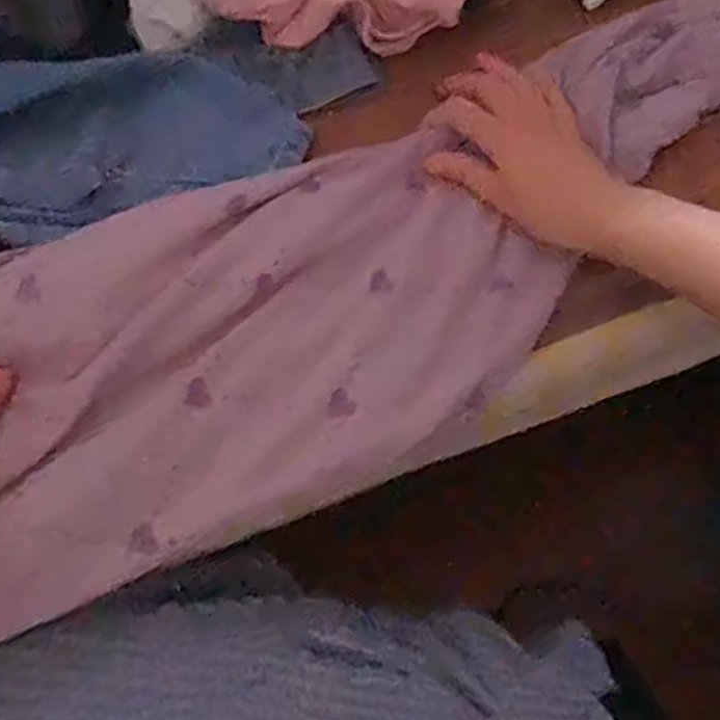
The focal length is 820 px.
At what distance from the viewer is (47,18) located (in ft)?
1.637

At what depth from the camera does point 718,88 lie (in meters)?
0.515

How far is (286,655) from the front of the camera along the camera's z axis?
46.4 centimetres

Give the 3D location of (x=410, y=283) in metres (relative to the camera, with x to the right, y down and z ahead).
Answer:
(0.030, -0.046, 0.468)

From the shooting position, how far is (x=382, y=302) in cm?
46.0

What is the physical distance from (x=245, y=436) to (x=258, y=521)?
4.3 cm

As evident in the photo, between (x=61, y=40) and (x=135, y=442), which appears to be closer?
(x=135, y=442)

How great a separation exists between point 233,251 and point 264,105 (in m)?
0.127

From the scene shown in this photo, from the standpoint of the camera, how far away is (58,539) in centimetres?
42.2

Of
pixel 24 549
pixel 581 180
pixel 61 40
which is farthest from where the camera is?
pixel 61 40

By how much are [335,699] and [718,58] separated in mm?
457

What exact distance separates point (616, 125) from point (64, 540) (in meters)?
0.393

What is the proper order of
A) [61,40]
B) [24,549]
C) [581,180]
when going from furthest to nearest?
[61,40] → [581,180] → [24,549]

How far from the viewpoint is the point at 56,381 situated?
44.0cm

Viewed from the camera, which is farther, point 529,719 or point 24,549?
point 529,719

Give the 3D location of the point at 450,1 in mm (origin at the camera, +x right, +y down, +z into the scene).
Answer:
(61, -243, 524)

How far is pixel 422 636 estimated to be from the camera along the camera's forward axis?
1.637 feet

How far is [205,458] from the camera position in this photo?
0.436 meters

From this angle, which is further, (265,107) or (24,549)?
(265,107)

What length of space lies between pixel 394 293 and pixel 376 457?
9.2 cm

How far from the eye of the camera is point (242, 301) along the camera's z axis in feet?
1.465

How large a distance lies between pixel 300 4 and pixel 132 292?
0.717 feet

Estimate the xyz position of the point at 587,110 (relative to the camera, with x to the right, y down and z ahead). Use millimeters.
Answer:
(146, -160, 499)
